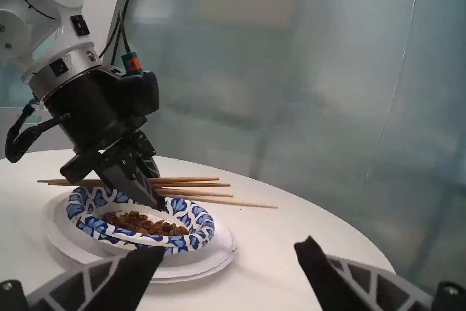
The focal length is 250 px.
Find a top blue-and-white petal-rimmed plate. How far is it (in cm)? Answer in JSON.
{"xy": [183, 211], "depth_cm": 37.7}
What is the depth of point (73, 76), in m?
0.21
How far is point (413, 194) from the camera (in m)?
0.85
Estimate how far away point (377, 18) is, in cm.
81.7
